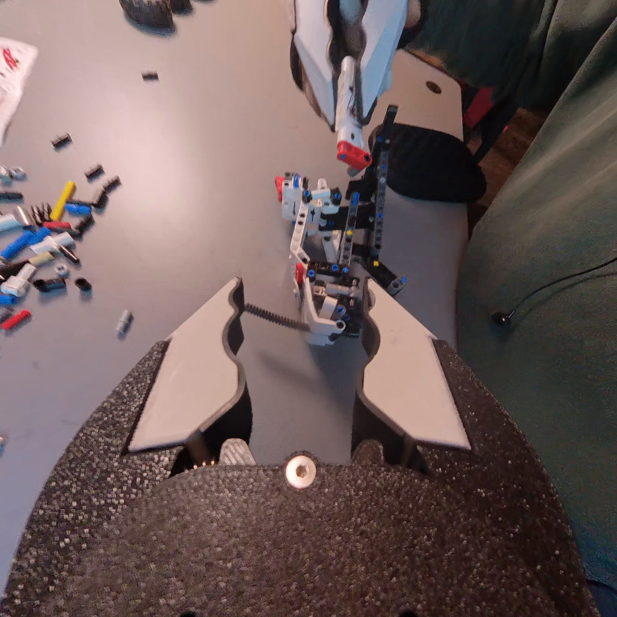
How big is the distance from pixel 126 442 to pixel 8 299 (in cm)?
19.4

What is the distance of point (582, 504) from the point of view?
0.520ft

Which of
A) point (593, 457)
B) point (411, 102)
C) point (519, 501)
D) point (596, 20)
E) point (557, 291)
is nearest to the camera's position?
point (519, 501)

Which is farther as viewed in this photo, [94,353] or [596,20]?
[596,20]

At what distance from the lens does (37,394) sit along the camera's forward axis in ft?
0.531

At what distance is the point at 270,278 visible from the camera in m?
0.240

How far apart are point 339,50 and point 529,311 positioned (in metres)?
0.252

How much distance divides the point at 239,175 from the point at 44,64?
207mm

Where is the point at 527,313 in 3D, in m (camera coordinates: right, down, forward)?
(0.176, 0.004, 0.208)

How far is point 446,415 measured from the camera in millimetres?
67

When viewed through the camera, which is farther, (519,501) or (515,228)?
(515,228)

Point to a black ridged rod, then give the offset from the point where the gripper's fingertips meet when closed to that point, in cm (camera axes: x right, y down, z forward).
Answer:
(272, 315), offset (-2.7, 2.0, 4.3)

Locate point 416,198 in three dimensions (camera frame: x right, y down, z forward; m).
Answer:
(0.145, -0.147, 0.347)

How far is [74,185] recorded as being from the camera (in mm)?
214

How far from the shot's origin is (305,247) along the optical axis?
0.264 meters

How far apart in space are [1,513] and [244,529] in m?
0.195

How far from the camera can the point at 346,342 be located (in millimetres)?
239

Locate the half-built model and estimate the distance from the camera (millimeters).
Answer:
(330, 254), 226 millimeters

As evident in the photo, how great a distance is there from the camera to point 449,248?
0.330 metres

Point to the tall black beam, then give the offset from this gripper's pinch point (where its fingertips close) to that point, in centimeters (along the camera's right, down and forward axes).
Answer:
(380, 187), offset (5.3, -7.5, 3.8)
